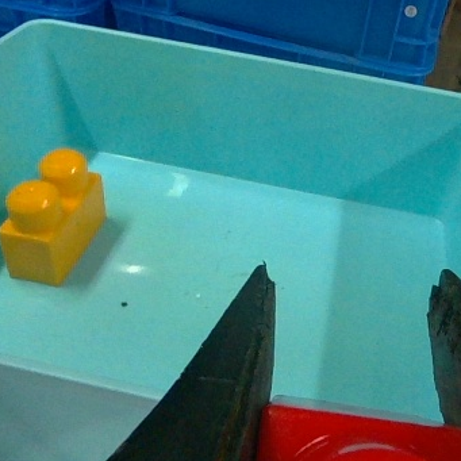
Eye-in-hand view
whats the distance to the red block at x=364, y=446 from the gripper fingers Something like 1.3 in.
